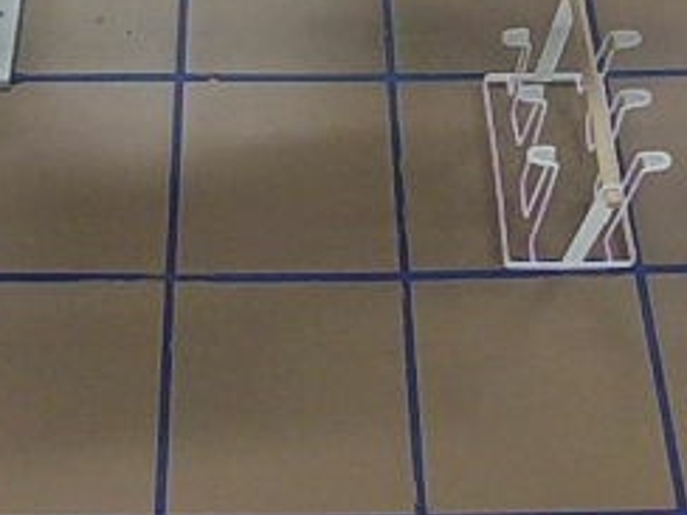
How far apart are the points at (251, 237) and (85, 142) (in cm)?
21.8
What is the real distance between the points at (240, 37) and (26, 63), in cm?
24.7
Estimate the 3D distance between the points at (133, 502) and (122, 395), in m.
0.100
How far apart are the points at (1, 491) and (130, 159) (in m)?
0.361
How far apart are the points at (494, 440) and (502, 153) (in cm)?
30.5
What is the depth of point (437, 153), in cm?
113.3
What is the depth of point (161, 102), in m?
1.159
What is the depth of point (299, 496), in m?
0.956
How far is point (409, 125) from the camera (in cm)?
114.8
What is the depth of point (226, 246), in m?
1.080
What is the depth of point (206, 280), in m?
1.062
